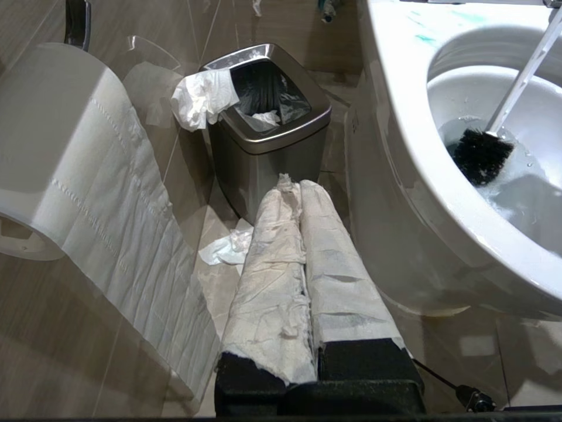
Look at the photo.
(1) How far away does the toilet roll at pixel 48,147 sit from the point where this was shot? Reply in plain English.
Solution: 18.0 cm or so.
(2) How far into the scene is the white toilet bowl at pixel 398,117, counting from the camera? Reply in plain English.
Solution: Estimated at 47.4 cm.
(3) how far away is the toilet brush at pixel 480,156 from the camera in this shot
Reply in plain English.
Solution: Somewhere near 64.5 cm.
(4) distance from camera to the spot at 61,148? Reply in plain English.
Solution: About 18.3 cm.
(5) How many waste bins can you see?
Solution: You can see one waste bin.
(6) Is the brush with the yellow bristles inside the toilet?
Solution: No, its bristles are black.
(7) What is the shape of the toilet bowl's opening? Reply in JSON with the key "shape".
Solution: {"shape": "oval"}
